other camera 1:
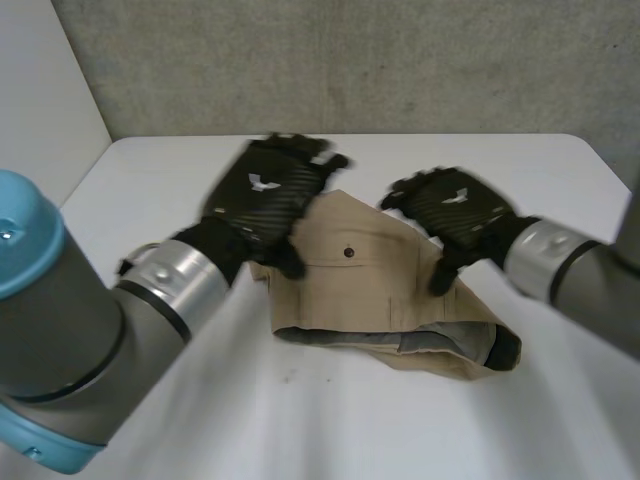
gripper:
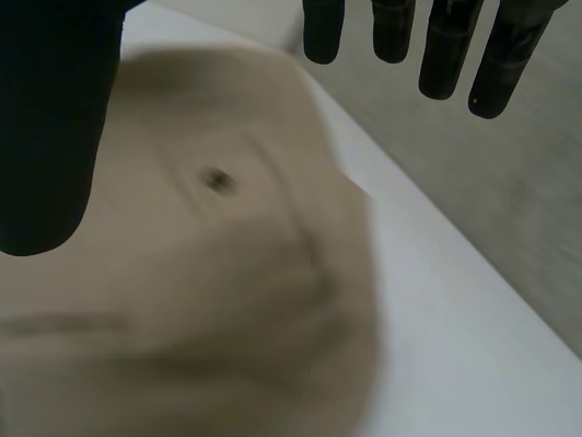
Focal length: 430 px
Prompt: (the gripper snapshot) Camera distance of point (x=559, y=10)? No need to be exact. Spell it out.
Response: Fifty-eight centimetres.

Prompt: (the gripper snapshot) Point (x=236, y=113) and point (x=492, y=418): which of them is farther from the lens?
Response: Point (x=492, y=418).

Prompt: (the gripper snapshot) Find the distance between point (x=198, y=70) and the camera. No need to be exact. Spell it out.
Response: Twenty-five centimetres.

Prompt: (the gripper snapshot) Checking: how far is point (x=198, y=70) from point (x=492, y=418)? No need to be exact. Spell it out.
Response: Forty-two centimetres.

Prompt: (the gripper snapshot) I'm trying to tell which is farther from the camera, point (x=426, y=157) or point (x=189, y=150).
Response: Point (x=426, y=157).

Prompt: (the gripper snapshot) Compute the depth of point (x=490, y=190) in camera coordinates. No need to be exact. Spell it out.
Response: Sixty-five centimetres.

